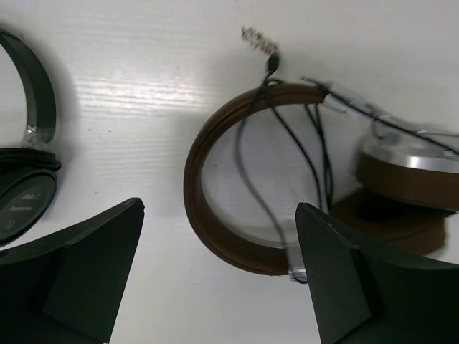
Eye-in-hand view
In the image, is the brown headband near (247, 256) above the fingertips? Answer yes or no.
No
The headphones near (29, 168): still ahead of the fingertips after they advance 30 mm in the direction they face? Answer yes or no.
Yes
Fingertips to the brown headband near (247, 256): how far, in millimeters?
100
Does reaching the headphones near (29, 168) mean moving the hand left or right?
left
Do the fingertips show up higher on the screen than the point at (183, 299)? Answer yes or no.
Yes
